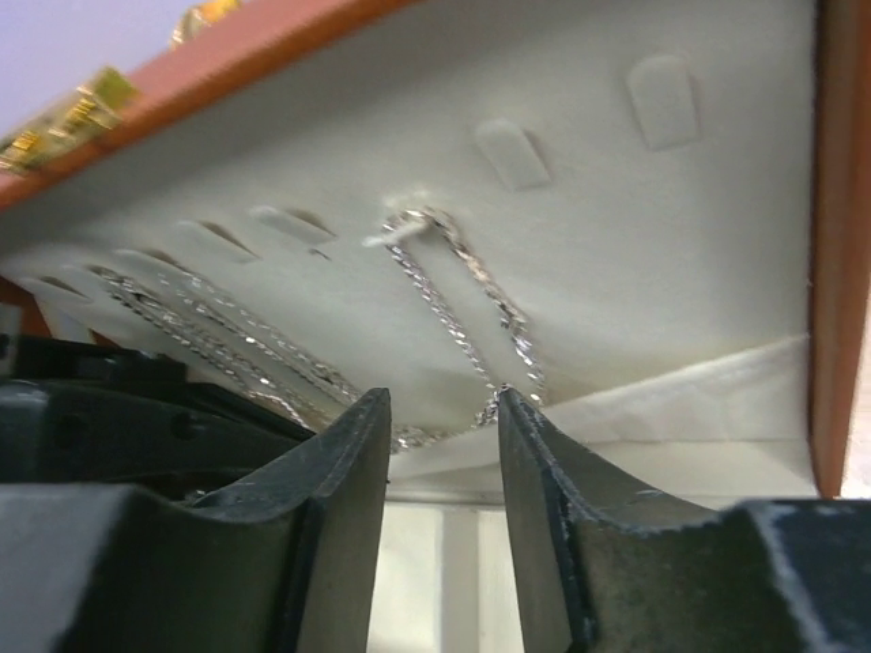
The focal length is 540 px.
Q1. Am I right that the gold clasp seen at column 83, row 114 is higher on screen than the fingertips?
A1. Yes.

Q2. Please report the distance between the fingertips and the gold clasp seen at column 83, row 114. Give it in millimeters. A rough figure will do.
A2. About 101 millimetres.

